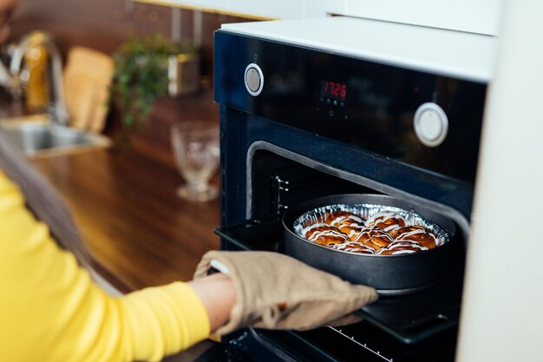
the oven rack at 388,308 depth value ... 150.7 cm
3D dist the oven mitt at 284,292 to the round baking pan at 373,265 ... 13.2 cm
